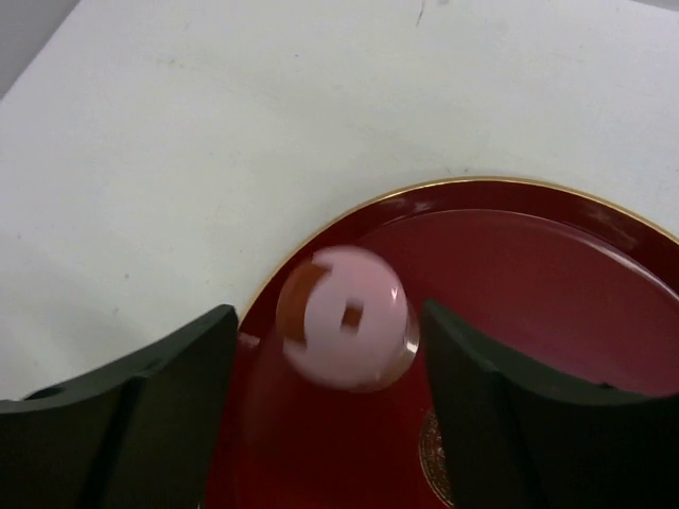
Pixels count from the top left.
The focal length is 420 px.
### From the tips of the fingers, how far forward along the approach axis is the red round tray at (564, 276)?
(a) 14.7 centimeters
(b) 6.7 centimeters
(b) 6.7 centimeters

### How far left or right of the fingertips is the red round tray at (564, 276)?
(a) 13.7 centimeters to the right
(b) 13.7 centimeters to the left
(a) 13.7 centimeters to the right

